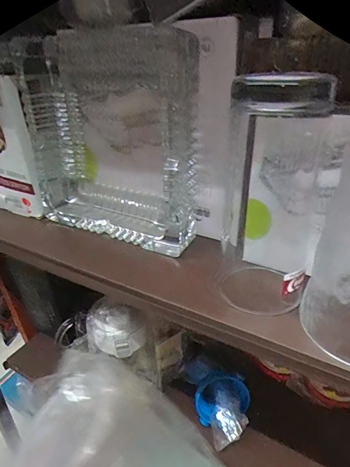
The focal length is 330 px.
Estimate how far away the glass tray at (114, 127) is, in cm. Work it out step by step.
Endpoints: (152, 25), (153, 252)
Physical span: about 21.9 cm
Span in pixels = sqrt((153 - 152)^2 + (252 - 25)^2) = 227 px
Distance = focal length * physical span / span in pixels = 330 * 21.9 / 227 = 31.8 cm
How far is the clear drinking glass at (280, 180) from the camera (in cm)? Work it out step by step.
Endpoints: (289, 72), (272, 315)
Physical span: about 17.3 cm
Span in pixels = sqrt((289 - 272)^2 + (315 - 72)^2) = 244 px
Distance = focal length * physical span / span in pixels = 330 * 17.3 / 244 = 23.4 cm
